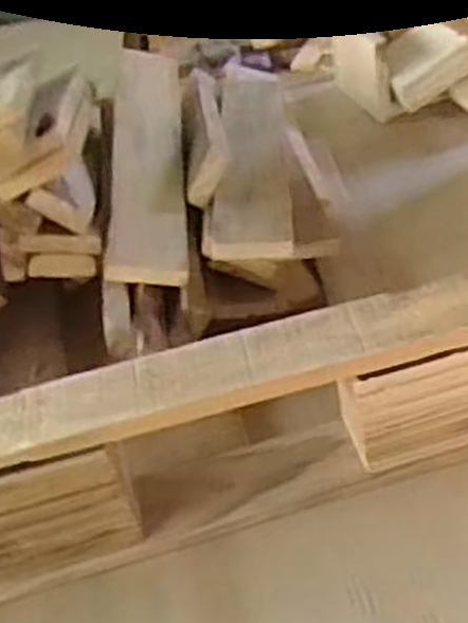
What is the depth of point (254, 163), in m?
0.770
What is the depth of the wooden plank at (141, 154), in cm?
75.3
